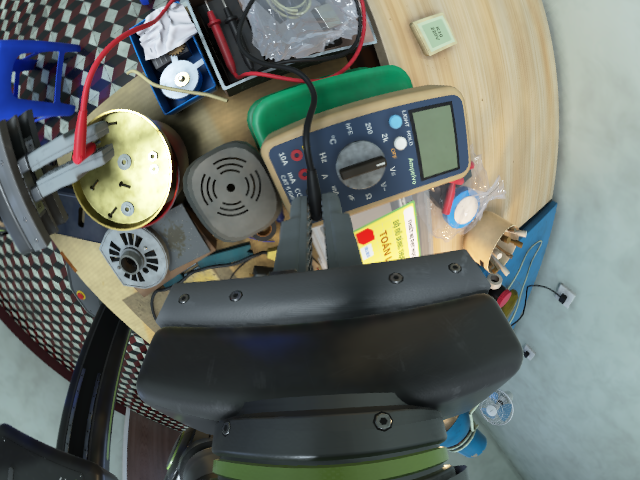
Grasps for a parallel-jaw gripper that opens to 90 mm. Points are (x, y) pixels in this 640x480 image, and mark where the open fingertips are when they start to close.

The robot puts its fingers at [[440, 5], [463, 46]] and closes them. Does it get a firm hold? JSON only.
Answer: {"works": false, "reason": "misses"}

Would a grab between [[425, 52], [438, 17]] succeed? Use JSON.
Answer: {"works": false, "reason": "too_narrow"}

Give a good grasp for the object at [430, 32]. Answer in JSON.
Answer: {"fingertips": [[420, 11], [442, 56]]}

